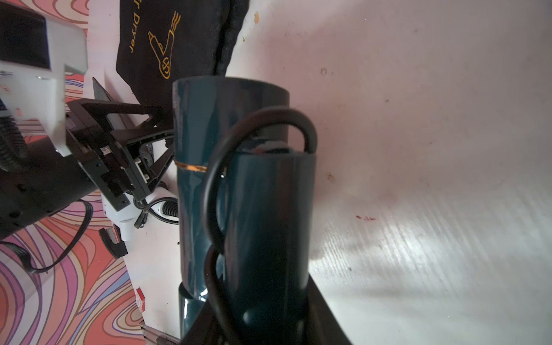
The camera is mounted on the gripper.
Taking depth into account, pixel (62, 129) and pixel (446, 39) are 10.6 inches apart.
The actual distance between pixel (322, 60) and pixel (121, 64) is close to 15.1 inches.
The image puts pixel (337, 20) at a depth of 4.9 inches.
